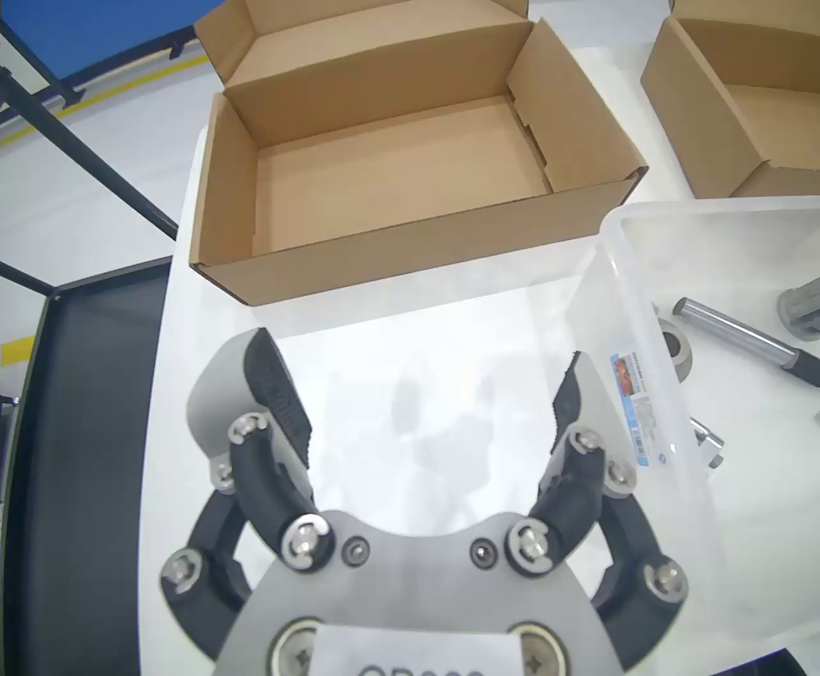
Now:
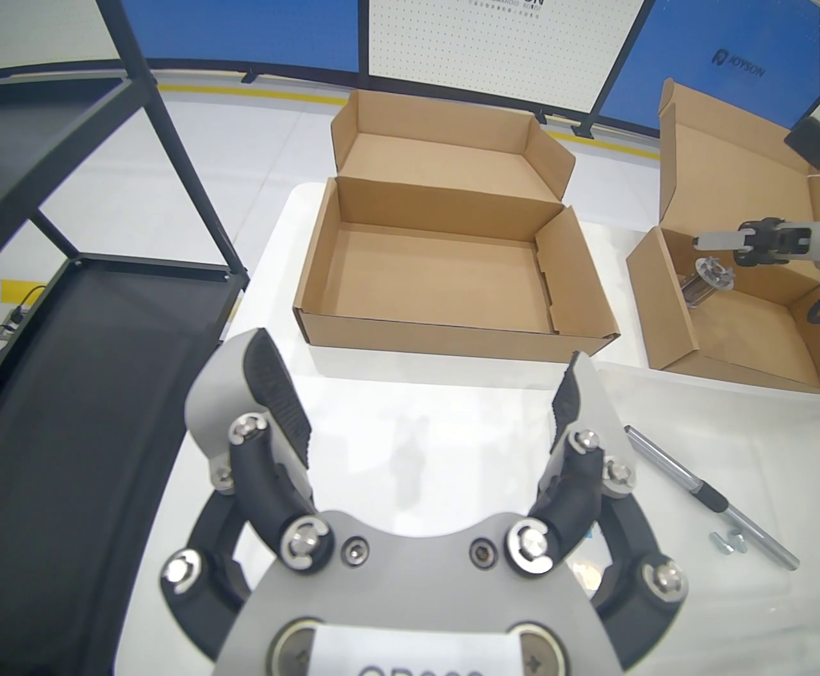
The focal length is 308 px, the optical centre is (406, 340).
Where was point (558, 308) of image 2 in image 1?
[554, 165]
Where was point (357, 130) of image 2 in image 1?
[253, 33]
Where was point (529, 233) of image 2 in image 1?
[498, 82]
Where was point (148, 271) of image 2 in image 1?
[123, 284]
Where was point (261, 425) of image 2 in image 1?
on the gripper
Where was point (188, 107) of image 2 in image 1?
[128, 106]
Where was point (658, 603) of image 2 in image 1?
on the gripper
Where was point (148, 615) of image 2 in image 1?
[151, 637]
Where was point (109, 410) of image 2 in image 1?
[123, 429]
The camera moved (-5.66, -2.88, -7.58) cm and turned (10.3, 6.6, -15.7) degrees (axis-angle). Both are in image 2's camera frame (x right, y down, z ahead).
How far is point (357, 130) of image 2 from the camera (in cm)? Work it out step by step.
In image 1: (253, 33)
Lens distortion: too large to triangulate
Estimated depth ≈ 48.8 cm
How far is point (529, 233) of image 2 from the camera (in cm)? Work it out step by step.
In image 1: (498, 82)
Lens distortion: too large to triangulate
Estimated depth ≈ 44.4 cm
